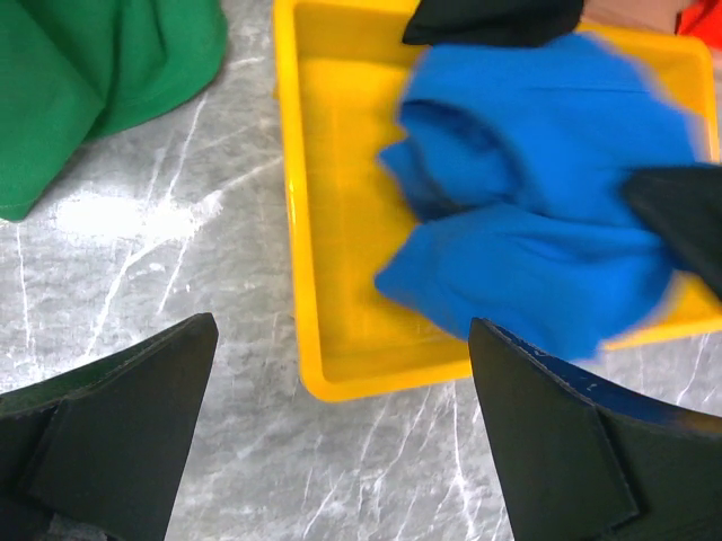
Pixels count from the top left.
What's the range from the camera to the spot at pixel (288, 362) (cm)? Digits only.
31.0

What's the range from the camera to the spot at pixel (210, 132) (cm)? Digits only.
29.6

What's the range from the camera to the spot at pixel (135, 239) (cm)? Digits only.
28.0

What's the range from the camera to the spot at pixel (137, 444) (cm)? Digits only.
9.8

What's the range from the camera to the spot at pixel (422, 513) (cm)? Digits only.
34.1

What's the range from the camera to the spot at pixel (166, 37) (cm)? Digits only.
26.4

